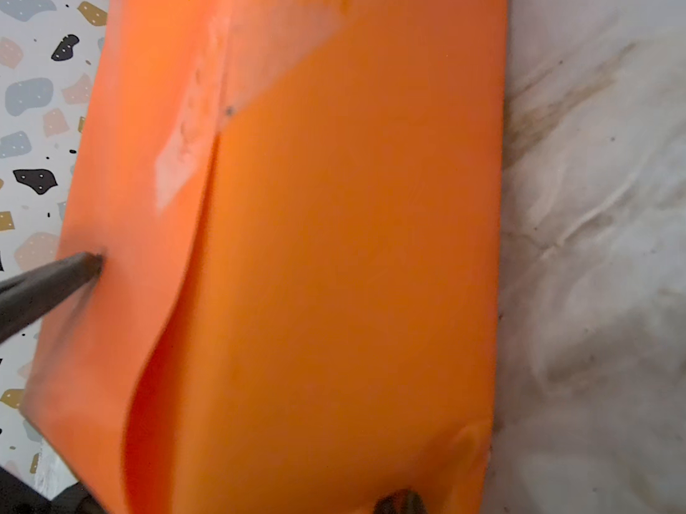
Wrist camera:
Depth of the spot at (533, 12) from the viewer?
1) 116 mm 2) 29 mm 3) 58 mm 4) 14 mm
1) 116 mm
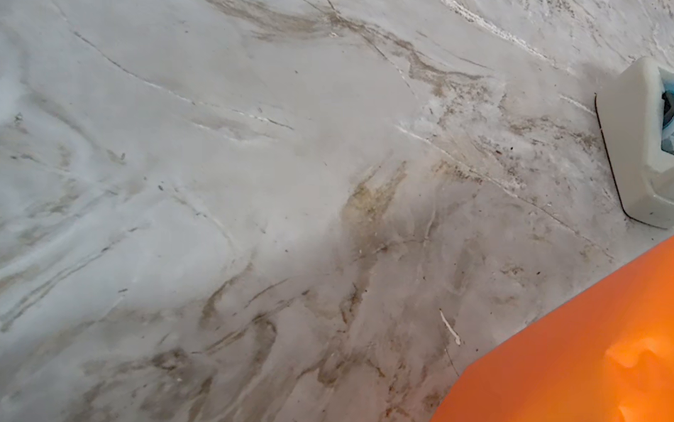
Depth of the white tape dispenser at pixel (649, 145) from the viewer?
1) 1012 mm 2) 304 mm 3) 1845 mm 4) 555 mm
2) 304 mm
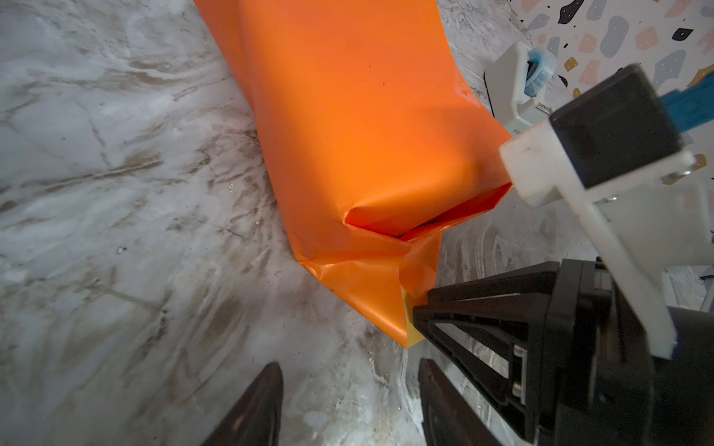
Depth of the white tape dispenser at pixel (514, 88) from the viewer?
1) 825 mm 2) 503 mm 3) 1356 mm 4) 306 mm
4) 306 mm
